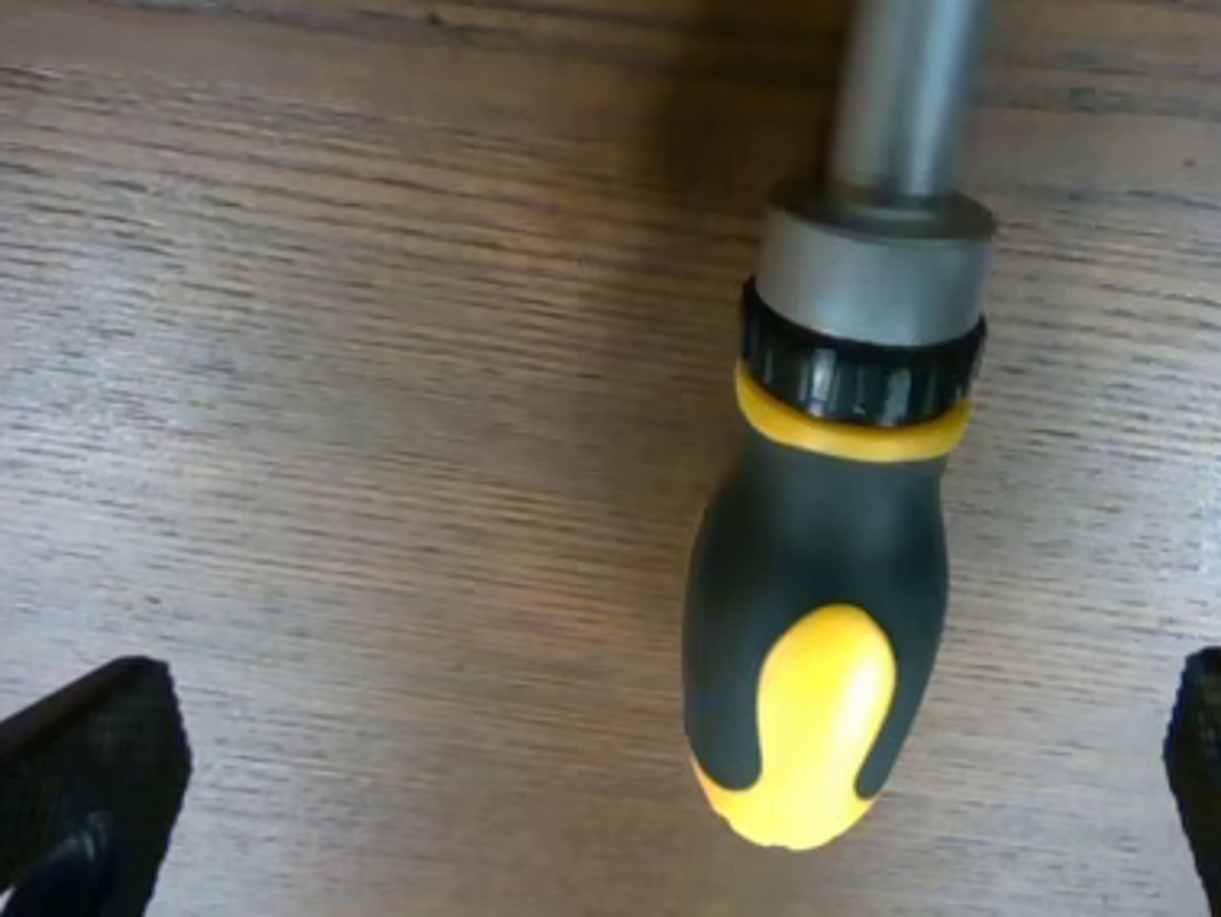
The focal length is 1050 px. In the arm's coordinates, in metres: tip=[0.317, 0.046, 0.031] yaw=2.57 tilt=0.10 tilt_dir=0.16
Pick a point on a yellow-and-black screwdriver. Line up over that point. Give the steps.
Yellow-and-black screwdriver: at (815, 611)
Where the gripper would land: (692, 542)
Offset right in the picture ≈ 0.013 m
Offset up in the picture ≈ 0.000 m
Picture right, in the arm's axes = (cos(yaw), sin(yaw)) = (cos(2.57), sin(2.57)) = (-0.841, 0.541)
Picture up, in the arm's axes = (-sin(yaw), cos(yaw)) = (-0.541, -0.841)
Move = offset right · picture right + offset up · picture up = 0.013 · (-0.841, 0.541) + 0.000 · (-0.541, -0.841) = (-0.011, 0.007) m
Target = tip + move = (0.317, 0.046) + (-0.011, 0.007) = (0.306, 0.053) m
Length of the move = √((-0.011)² + 0.007²) = 0.013 m
Lined up before moving (within 0.02 m)? 0.013 < 0.02, so yes
